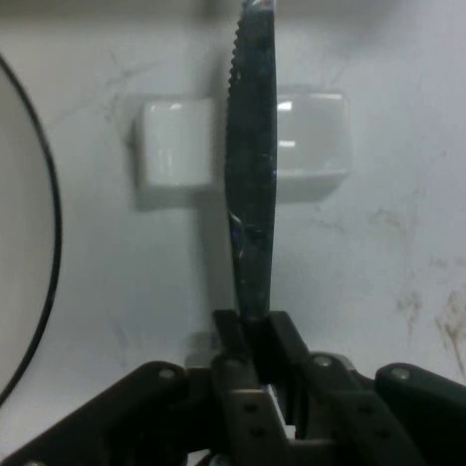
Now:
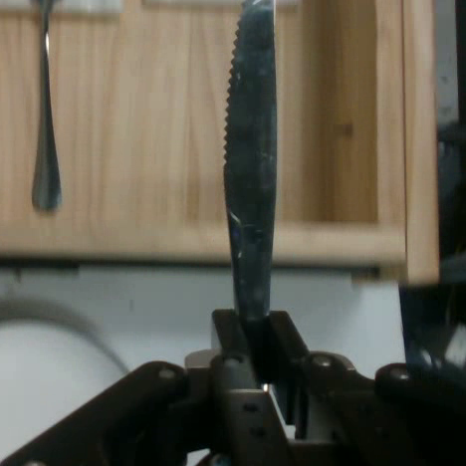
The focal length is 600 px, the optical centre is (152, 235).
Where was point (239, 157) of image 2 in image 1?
moved
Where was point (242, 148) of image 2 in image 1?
moved
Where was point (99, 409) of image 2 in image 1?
on the gripper
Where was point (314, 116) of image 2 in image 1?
out of view
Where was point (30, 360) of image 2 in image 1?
out of view
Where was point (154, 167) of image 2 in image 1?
out of view
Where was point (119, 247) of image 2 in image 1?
out of view
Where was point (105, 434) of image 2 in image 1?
on the gripper
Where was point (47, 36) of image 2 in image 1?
out of view
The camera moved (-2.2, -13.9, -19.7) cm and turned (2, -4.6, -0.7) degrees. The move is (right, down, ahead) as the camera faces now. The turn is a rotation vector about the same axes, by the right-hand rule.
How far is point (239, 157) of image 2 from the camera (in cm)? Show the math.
Match in image 1: it moved, so can't triangulate
Depth ≈ 17.3 cm
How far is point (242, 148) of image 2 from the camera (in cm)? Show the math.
Match in image 1: it moved, so can't triangulate
Depth ≈ 17.2 cm
